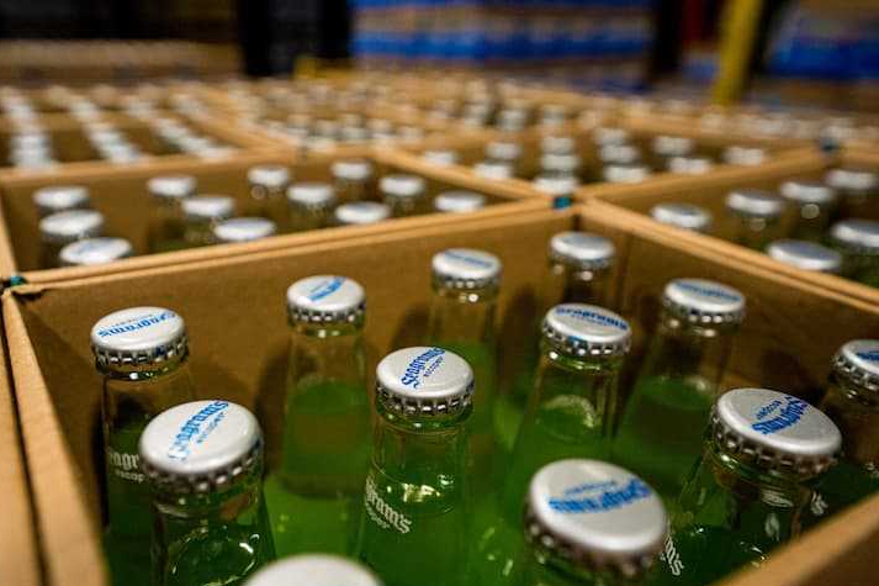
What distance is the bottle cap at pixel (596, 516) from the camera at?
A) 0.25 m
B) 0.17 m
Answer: B) 0.17 m
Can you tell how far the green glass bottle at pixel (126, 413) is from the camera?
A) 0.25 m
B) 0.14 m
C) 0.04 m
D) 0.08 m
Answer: A) 0.25 m
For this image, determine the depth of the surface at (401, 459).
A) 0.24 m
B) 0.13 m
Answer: A) 0.24 m
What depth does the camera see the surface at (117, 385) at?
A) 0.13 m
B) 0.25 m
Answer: B) 0.25 m
